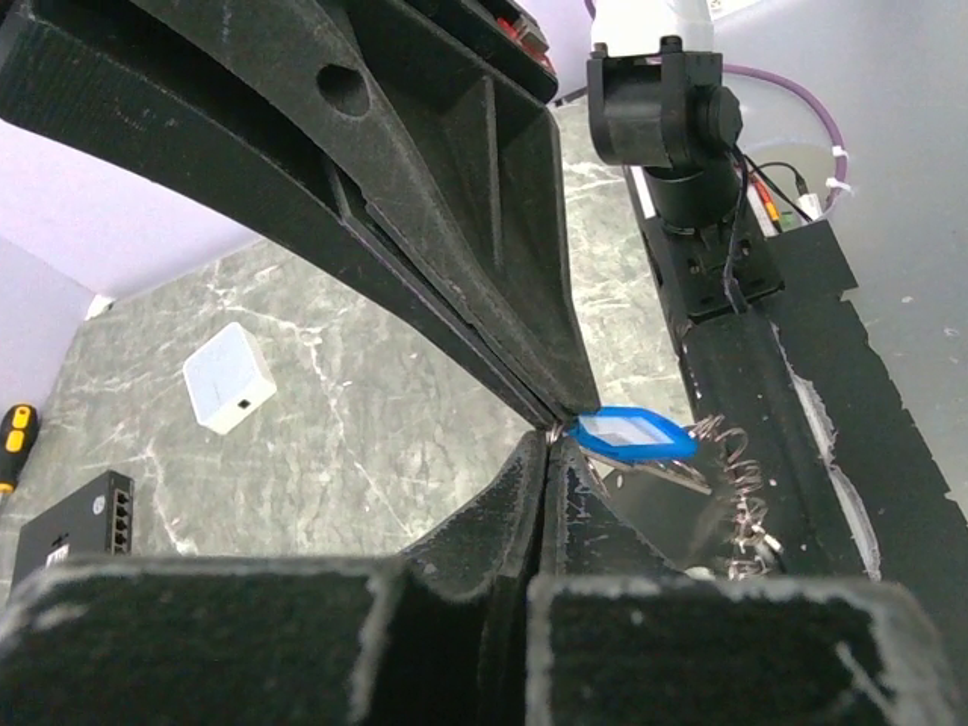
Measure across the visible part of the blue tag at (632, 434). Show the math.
Physical size: about 1.4 cm
Opposite edges: (632, 407), (632, 463)
Size in pixels = 463 - 407 = 56 px
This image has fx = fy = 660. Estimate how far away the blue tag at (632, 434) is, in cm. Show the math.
Depth = focal length * physical size / size in pixels = 660 * 1.4 / 56 = 16.5 cm
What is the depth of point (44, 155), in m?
0.688
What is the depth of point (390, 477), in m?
0.491
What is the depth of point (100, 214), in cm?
75.4
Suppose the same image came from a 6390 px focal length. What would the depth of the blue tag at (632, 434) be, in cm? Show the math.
Depth = focal length * physical size / size in pixels = 6390 * 1.4 / 56 = 159.8 cm
